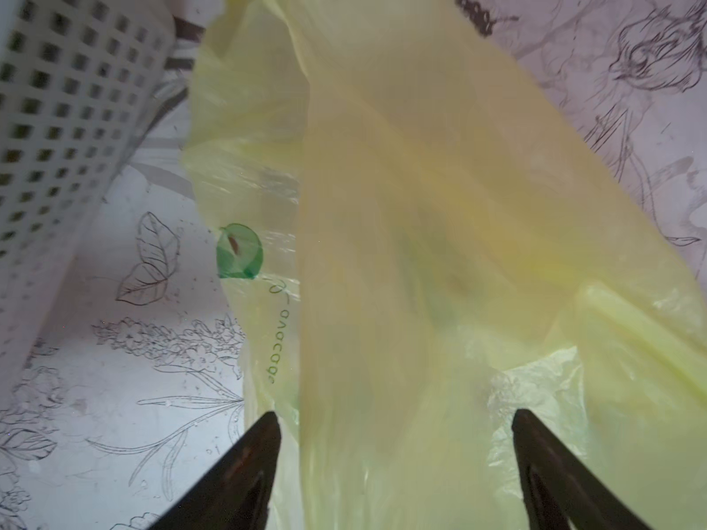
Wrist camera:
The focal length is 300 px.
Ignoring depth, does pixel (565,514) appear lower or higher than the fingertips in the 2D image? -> Pixel (565,514) is lower in the 2D image.
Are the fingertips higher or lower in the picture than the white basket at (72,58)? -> In the picture, the fingertips appear lower than the white basket at (72,58).
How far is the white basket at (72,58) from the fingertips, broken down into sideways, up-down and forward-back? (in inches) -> That's 5 inches to the left, 4 inches up and 3 inches forward.
